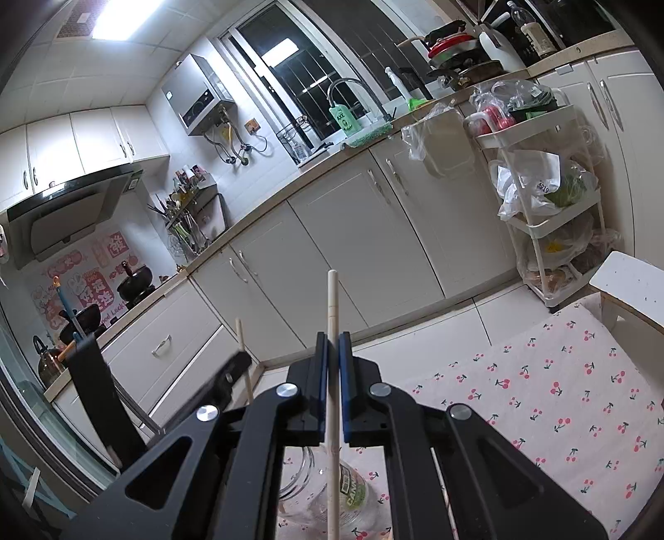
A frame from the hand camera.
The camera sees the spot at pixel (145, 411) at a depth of 76.6 cm.
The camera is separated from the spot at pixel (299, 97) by 135.4 cm.
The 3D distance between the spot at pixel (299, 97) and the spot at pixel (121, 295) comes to 164.4 cm.
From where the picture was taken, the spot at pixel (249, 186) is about 153.0 cm away.
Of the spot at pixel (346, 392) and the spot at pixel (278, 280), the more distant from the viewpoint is the spot at pixel (278, 280).
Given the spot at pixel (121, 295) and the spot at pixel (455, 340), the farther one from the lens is the spot at pixel (121, 295).
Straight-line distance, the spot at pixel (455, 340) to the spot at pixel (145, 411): 131.3 cm.
